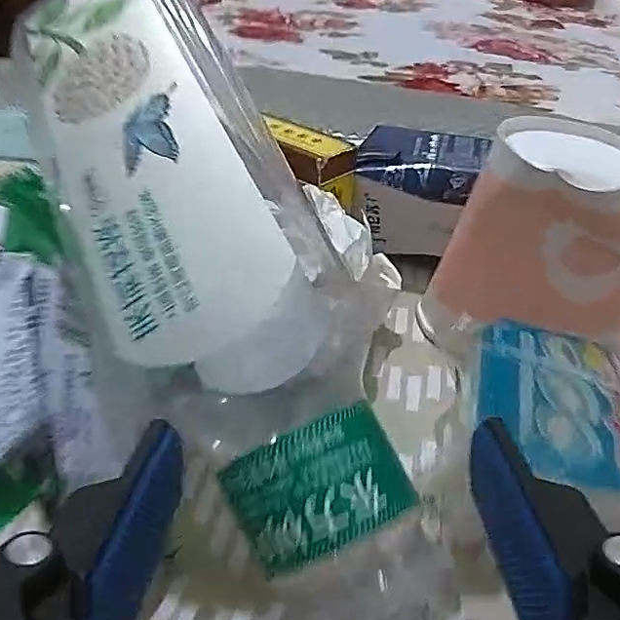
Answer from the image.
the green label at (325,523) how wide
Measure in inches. 1.5
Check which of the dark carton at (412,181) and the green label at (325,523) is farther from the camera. dark carton
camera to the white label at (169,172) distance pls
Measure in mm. 126
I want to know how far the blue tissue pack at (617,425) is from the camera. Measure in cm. 14.5
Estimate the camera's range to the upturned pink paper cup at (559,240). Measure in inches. 7.0
